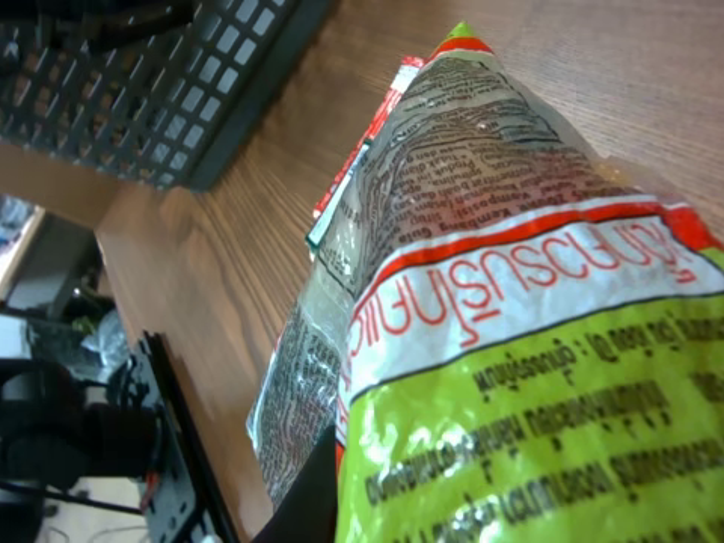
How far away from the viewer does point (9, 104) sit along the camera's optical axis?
0.456 meters

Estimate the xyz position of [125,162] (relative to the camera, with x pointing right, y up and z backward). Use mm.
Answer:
(-257, 119, -539)

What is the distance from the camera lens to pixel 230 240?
0.530m

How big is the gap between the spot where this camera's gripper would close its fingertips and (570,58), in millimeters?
298

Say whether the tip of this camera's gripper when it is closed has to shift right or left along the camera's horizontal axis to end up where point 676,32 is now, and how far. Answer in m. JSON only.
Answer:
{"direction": "right", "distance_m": 0.170}

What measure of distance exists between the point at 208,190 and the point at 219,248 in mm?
103

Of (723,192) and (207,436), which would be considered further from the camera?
(207,436)

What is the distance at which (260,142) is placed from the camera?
55.1 cm

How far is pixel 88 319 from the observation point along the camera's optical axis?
89.23 inches

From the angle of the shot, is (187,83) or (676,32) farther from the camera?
(187,83)

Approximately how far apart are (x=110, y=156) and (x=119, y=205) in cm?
32.9

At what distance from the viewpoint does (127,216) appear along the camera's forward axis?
78.6 centimetres

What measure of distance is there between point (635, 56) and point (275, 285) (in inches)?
12.72

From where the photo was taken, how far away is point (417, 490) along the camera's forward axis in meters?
0.053

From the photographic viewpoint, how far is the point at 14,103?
456 mm

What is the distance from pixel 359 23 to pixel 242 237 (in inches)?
9.70

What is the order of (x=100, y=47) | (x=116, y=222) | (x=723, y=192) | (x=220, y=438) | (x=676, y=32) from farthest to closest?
(x=116, y=222), (x=220, y=438), (x=100, y=47), (x=676, y=32), (x=723, y=192)

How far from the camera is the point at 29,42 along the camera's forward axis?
0.420m

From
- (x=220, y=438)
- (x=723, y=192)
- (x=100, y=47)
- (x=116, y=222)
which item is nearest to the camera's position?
(x=723, y=192)

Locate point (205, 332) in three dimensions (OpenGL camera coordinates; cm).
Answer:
(-16.0, -6.3, -50.9)

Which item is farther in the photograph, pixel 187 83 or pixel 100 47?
pixel 187 83

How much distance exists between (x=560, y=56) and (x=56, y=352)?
2416 mm

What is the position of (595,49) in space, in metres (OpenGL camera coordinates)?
(0.143, 0.137, -0.293)

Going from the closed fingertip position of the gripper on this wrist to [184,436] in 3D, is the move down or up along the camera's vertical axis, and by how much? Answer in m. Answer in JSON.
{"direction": "down", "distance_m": 0.115}

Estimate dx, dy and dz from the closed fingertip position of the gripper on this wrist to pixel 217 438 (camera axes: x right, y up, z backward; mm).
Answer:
(-131, -114, -346)

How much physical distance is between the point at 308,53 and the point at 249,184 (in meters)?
0.159

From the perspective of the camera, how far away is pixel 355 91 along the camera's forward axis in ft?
1.490
